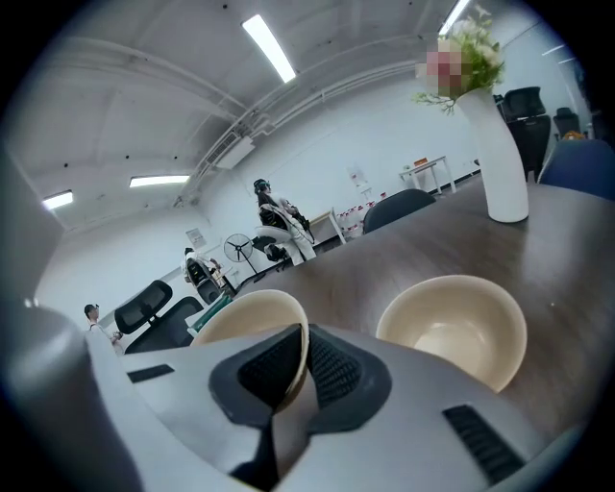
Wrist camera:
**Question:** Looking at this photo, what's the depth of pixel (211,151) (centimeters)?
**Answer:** It's 212.9 centimeters away.

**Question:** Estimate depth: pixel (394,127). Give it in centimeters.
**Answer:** It's roughly 204.5 centimeters from the lens.

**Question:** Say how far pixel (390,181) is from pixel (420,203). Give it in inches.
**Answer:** Around 93.5 inches.

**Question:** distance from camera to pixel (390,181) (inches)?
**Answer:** 95.4 inches, roughly.

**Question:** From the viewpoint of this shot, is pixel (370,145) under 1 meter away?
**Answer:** No

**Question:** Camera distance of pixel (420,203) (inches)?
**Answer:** About 23.7 inches from the camera.

